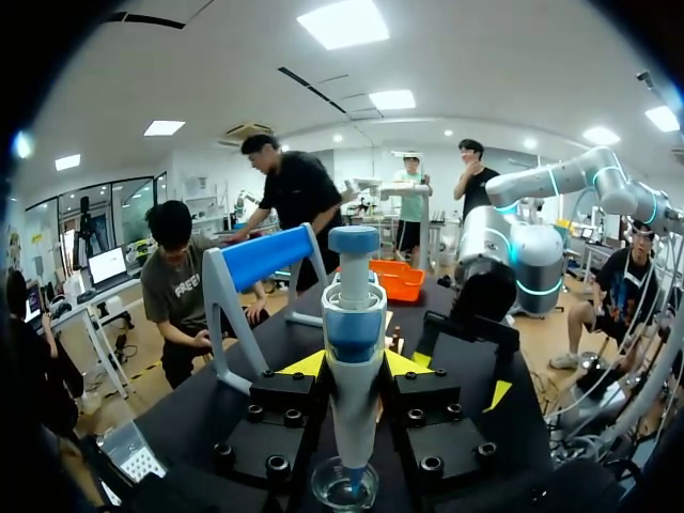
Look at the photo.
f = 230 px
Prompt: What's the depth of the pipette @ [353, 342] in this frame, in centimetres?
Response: It's roughly 9 centimetres from the lens.

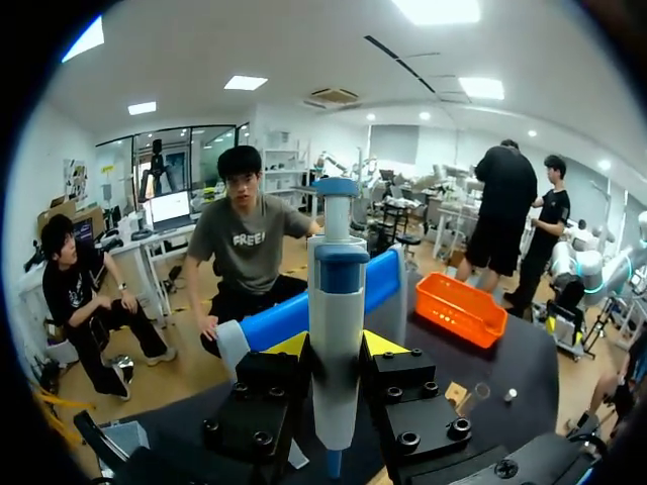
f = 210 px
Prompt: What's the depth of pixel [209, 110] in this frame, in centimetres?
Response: It's roughly 353 centimetres from the lens.

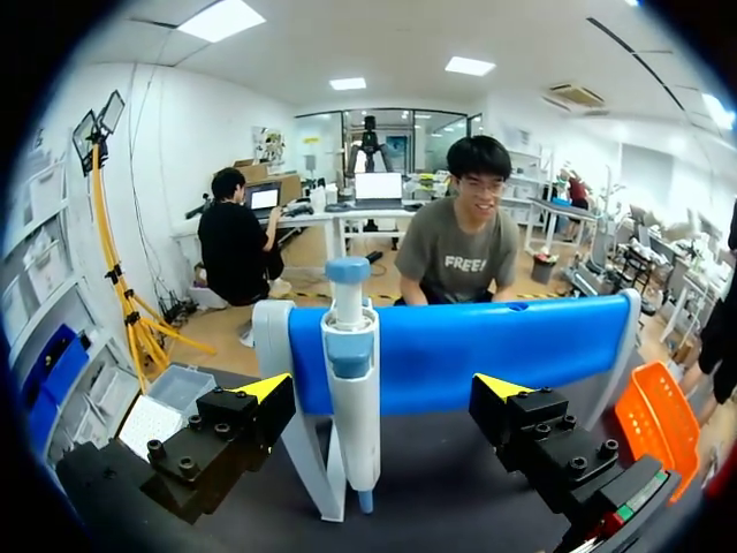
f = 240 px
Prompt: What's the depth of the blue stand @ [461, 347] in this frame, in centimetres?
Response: It's roughly 13 centimetres from the lens.

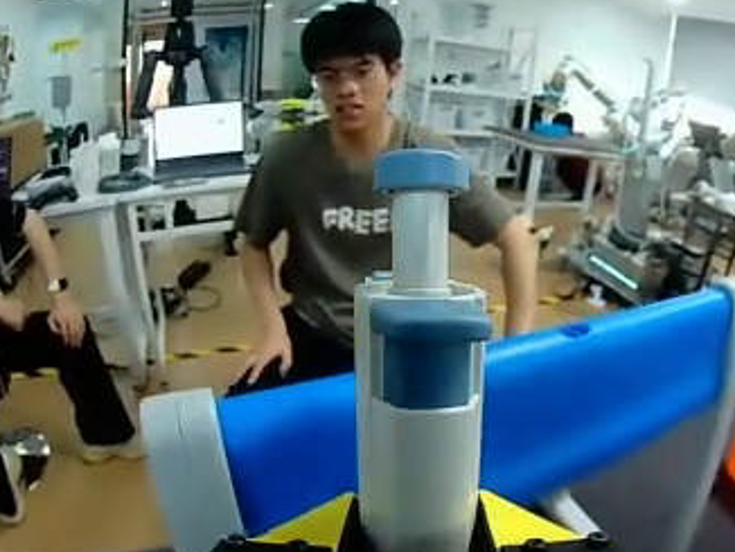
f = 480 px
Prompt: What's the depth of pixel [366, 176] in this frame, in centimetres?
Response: It's roughly 94 centimetres from the lens.

